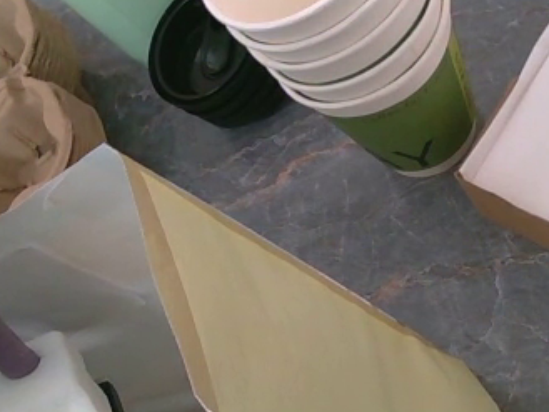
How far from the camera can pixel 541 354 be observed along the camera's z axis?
31.5 cm

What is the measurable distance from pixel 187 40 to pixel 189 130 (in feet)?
0.22

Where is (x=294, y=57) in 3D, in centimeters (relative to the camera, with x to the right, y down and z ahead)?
(0.8, -5.8, 26.5)

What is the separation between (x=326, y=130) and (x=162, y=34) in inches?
5.12

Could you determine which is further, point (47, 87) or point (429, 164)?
point (47, 87)

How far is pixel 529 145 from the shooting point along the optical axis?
0.31 m

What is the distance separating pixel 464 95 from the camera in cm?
34.0

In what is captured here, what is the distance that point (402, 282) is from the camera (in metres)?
0.37

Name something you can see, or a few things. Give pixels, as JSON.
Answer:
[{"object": "paper bag", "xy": [322, 359]}]

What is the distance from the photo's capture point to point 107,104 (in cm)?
55.9

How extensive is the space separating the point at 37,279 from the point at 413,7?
0.19 meters

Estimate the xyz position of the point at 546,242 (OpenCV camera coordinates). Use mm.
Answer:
(139, 19, 325)

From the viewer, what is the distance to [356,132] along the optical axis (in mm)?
332

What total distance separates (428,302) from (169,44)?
24.9cm

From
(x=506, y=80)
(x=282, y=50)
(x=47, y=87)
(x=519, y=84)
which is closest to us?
(x=282, y=50)

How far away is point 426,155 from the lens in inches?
13.99

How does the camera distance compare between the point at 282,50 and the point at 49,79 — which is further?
the point at 49,79

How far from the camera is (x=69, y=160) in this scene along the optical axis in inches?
16.79
